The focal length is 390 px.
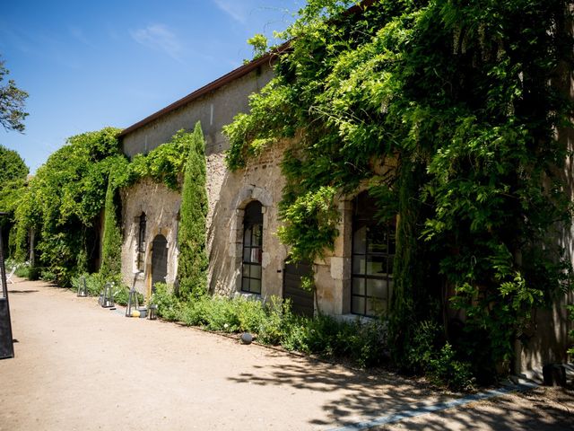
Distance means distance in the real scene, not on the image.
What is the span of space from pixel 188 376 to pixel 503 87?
5.10 m

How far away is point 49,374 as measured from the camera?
495 cm

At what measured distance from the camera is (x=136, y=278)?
41.9ft

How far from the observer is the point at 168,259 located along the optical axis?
10.9 meters

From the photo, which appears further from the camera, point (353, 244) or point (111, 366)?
point (353, 244)

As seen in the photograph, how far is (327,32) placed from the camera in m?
6.82

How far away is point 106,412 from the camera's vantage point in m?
3.73

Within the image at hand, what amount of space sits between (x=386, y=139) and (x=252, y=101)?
3.81 metres

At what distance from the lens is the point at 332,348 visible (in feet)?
19.3

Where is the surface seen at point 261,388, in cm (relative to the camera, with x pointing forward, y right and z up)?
(450, -30, -199)

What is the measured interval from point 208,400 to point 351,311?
3.11 meters

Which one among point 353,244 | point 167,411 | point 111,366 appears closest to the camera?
point 167,411

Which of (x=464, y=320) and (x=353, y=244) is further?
(x=353, y=244)

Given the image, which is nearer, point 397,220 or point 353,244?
point 397,220

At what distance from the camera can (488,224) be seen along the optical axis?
429 cm

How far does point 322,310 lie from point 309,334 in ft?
2.07

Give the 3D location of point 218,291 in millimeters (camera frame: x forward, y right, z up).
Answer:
(9125, -1607, -1775)

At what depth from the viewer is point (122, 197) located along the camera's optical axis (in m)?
14.0

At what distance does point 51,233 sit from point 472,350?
52.9 feet

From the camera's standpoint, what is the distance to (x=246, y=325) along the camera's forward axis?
7512 millimetres

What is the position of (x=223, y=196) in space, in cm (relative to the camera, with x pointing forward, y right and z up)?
(926, -150, 46)

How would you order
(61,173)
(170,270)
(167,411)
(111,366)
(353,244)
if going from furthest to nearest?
(61,173) → (170,270) → (353,244) → (111,366) → (167,411)

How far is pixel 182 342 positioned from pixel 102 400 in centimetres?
296
